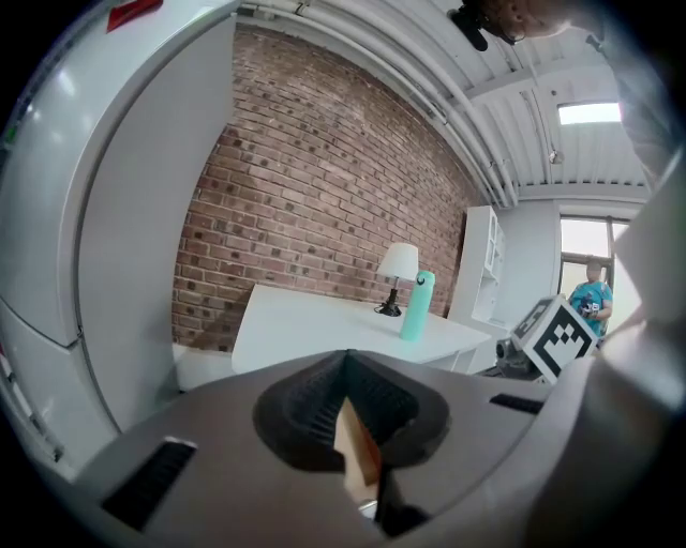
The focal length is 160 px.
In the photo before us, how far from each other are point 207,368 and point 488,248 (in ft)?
7.563

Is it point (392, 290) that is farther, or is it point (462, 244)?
point (462, 244)

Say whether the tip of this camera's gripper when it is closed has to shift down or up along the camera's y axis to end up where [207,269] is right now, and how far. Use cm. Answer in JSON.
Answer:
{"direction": "up", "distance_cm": 7.4}

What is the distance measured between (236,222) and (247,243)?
4.22 inches

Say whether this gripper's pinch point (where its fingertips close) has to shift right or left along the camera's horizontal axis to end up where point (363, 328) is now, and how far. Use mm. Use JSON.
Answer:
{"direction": "right", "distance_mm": 58}

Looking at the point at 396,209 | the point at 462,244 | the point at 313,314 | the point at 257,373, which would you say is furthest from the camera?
the point at 462,244

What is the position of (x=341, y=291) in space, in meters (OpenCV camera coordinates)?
(-0.012, 0.102, 0.915)

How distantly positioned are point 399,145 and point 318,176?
2.399ft

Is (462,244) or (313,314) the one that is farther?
(462,244)

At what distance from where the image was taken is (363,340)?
15.82 inches

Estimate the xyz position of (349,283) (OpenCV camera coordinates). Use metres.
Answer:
(0.037, 0.054, 0.935)

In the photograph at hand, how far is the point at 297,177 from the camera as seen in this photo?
0.708m

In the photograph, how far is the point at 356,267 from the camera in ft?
3.086

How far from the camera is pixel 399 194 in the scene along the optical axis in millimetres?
1023

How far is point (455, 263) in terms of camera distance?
1.519 meters

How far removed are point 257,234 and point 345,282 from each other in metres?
0.522

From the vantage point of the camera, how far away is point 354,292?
95.7 cm

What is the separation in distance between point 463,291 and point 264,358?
1.757 meters

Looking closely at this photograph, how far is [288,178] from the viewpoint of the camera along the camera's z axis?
69.1 centimetres

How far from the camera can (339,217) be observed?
846mm

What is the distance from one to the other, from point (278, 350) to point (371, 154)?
3.688ft

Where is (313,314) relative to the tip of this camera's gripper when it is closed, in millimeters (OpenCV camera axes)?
(-107, 80, 410)

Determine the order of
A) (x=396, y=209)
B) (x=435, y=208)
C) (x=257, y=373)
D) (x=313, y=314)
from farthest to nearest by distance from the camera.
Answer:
(x=435, y=208), (x=396, y=209), (x=313, y=314), (x=257, y=373)

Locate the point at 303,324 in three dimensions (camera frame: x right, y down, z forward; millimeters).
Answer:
(-105, 135, 410)

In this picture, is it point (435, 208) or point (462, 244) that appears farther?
point (462, 244)

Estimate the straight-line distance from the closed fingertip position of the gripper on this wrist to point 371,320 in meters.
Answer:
0.522

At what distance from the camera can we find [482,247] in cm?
127.4
